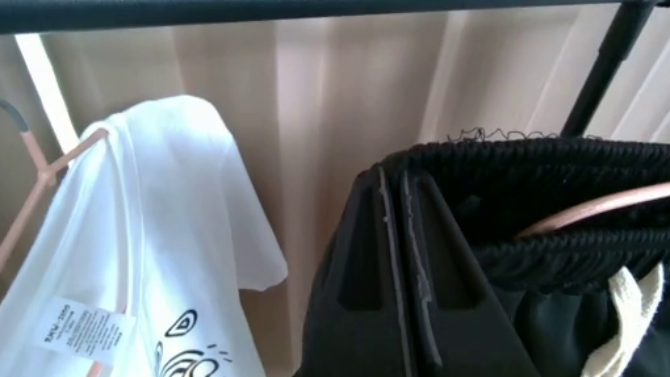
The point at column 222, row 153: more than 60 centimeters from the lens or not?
No
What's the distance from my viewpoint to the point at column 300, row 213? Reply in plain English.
56.4 centimeters from the camera.
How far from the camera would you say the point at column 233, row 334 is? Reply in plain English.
Close to 44.3 centimeters.
